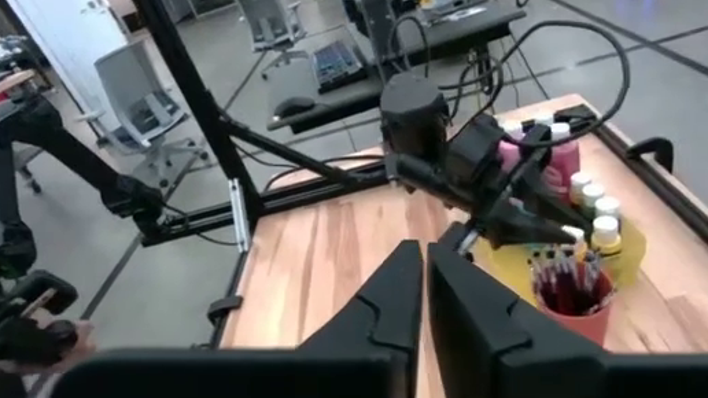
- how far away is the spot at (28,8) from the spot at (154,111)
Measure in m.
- 1.26 metres.
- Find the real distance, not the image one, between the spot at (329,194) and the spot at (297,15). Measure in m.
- 4.68 metres.
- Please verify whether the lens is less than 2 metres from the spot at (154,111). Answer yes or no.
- No.
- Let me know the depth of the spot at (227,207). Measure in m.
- 1.04 metres.
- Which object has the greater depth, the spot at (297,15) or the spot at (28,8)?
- The spot at (297,15).
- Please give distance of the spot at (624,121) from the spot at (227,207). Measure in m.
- 2.27 metres.
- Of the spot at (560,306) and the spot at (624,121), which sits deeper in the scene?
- The spot at (624,121).
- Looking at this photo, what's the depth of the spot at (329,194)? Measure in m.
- 0.96 metres.
